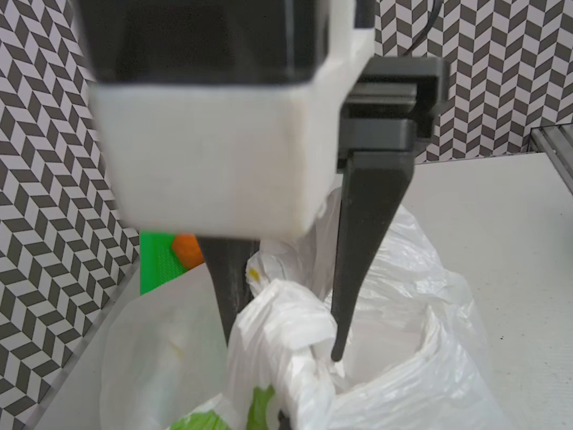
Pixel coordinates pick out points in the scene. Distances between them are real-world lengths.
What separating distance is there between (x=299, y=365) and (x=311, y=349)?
0.016m

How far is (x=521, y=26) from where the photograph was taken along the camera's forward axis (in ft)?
1.843

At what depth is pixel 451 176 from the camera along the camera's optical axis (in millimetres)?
604

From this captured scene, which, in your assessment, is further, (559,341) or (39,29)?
(39,29)

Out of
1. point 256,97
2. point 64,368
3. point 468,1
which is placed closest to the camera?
point 256,97

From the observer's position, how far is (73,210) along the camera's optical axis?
0.531 meters

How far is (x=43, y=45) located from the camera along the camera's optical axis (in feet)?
1.645

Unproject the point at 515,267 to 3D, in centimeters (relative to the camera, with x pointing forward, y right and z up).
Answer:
(44.8, 28.4, -6.0)

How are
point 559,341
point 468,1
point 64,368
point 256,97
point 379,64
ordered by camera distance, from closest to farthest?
point 256,97 < point 379,64 < point 559,341 < point 64,368 < point 468,1

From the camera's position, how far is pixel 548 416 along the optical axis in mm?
325

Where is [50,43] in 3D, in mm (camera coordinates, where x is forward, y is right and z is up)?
(513, -334, 226)

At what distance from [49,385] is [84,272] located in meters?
0.148

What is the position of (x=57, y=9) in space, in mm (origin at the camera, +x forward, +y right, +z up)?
(526, -332, 277)

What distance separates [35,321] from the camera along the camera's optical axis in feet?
1.528

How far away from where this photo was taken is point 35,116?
1.590ft

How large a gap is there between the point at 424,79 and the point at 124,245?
0.611 meters

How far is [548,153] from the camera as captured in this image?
1.938 ft

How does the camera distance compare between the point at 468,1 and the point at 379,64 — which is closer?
the point at 379,64

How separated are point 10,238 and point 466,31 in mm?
709

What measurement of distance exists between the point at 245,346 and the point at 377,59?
0.094 m

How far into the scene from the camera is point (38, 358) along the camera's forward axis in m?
0.466

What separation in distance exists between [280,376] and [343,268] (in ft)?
0.148

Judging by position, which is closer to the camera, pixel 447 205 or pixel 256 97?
pixel 256 97
